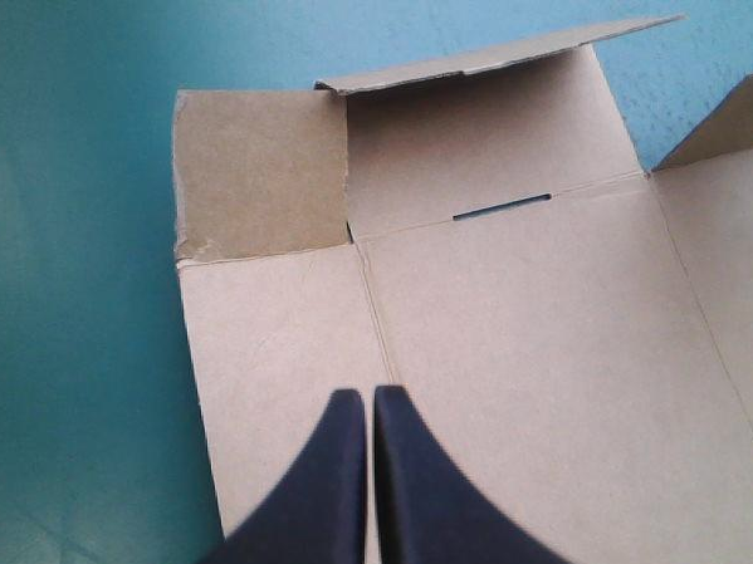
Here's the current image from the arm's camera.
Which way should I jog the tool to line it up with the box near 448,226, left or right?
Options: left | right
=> right
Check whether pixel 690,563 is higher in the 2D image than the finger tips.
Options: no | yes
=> no
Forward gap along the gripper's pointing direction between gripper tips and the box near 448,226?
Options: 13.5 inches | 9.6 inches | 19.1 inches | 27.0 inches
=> 9.6 inches
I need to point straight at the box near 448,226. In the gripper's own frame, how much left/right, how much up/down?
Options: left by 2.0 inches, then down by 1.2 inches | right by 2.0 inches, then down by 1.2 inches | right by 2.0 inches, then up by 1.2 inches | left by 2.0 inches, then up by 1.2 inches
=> right by 2.0 inches, then down by 1.2 inches
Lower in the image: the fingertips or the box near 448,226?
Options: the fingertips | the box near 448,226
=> the fingertips
